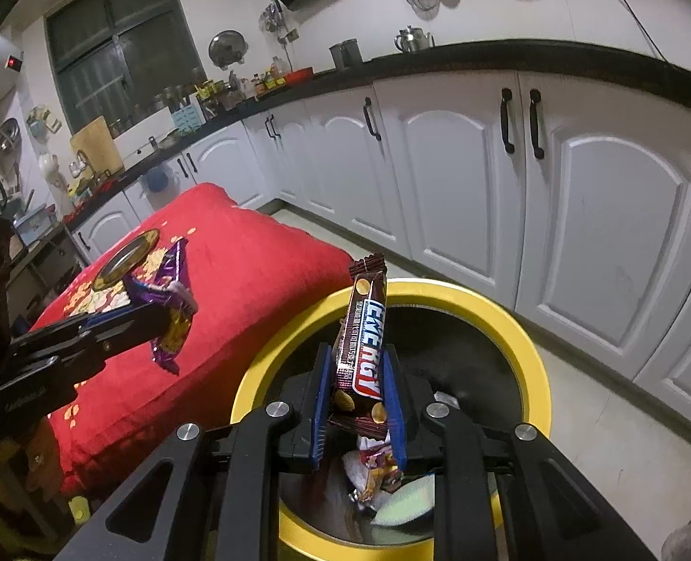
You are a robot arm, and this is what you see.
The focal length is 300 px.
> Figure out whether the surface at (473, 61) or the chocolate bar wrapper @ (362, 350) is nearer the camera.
the chocolate bar wrapper @ (362, 350)
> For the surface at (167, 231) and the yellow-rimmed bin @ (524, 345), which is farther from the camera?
the surface at (167, 231)
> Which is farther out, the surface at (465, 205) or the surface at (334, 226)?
the surface at (334, 226)
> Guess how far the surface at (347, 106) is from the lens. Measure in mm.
755 millimetres
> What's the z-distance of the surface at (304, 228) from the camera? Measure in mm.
1587 millimetres
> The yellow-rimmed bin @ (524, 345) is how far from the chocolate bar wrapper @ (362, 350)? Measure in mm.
172 millimetres
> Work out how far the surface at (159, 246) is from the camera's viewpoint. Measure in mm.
475 millimetres
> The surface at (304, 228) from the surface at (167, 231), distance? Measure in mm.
1099 millimetres
